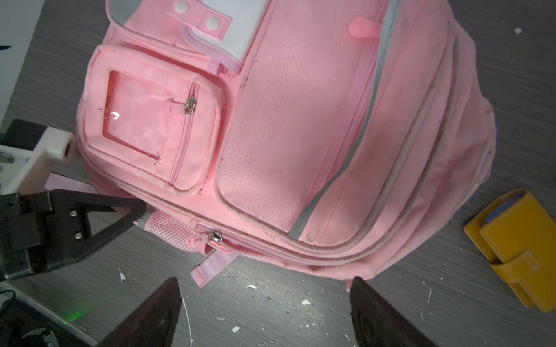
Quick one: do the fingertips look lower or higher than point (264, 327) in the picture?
higher
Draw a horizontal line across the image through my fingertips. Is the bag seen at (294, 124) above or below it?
above
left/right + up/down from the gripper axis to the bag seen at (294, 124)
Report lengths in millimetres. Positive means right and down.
+24, -50
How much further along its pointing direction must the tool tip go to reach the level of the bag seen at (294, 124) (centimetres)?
9.5
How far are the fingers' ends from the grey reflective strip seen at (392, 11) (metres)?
0.183
